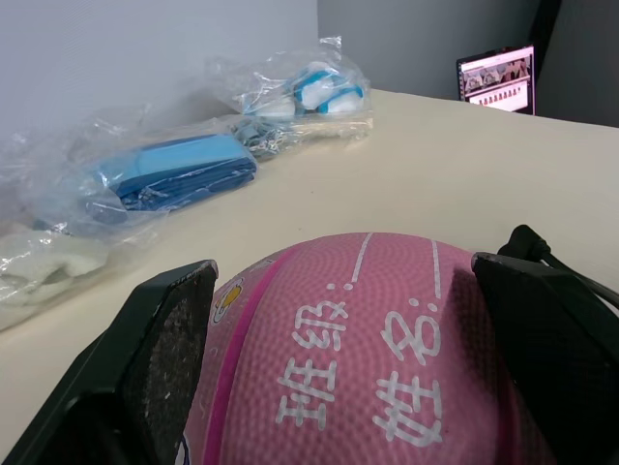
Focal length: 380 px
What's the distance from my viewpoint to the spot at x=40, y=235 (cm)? approximately 32.0 centimeters
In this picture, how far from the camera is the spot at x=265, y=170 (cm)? approximately 51.3 centimeters
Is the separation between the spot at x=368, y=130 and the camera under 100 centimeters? yep
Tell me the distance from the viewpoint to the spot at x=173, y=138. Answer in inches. approximately 21.5 inches
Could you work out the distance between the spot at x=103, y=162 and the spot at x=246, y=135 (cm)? approximately 19.8 centimeters
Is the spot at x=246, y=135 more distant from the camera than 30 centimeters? yep
